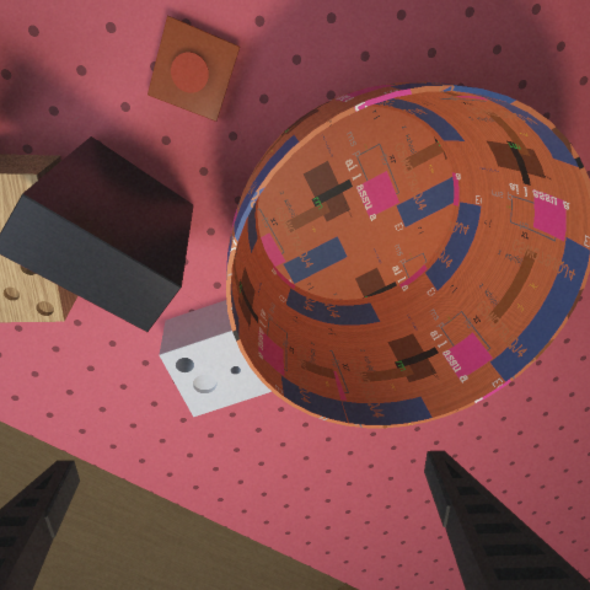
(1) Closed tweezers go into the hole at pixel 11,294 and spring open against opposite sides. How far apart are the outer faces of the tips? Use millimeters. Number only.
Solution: 13
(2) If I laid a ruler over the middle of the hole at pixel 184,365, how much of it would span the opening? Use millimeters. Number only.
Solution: 18
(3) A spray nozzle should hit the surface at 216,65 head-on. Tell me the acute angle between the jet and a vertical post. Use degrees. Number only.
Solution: 0
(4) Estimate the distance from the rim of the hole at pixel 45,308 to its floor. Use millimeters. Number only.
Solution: 6
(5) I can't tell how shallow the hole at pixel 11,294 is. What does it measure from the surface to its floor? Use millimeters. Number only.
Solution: 6
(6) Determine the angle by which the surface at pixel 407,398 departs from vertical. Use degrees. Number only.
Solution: 3
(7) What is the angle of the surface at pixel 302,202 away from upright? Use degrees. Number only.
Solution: 90
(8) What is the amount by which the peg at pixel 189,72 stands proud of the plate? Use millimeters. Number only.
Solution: 7
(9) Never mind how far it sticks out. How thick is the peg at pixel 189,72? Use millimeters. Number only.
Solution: 29
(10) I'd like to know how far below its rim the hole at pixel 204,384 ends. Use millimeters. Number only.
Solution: 6
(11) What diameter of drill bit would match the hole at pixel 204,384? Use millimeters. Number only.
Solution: 24
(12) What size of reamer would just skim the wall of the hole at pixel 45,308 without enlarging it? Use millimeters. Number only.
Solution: 15
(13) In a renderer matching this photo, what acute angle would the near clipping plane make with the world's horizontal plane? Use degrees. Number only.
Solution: 30
